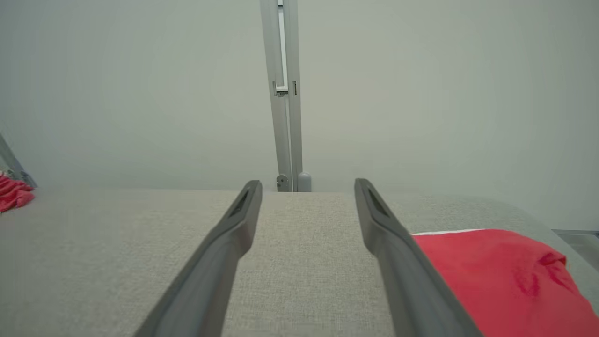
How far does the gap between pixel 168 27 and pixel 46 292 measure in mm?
550

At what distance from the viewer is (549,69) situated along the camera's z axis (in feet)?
1.579

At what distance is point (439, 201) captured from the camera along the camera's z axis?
0.377 meters

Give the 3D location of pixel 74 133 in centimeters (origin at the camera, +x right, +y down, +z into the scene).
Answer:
(-70.1, -10.6, 69.3)

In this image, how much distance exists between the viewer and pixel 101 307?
0.709 ft

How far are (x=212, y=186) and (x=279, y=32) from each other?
0.485 metres

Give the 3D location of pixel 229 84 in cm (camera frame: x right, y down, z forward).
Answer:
(-17.5, -20.8, 57.7)

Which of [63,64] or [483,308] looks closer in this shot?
[483,308]

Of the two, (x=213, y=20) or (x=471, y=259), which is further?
(x=213, y=20)

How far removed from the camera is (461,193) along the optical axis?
2.156ft

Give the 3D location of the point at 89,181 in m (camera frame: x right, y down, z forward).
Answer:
(-0.731, 0.049, 0.780)

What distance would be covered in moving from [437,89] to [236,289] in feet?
1.909

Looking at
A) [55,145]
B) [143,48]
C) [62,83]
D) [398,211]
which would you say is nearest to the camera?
[398,211]

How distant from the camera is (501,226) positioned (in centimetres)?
31.5

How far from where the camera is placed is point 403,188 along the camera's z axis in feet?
2.209

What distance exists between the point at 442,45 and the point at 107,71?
82.5 cm

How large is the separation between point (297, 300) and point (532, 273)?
21.6cm

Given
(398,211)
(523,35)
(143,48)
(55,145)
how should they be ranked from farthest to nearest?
(55,145) > (143,48) > (523,35) > (398,211)

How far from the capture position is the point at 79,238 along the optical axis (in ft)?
0.987

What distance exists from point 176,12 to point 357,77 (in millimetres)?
441

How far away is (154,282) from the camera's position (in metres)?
0.241

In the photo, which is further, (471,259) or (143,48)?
(143,48)

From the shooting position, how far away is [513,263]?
20.5cm
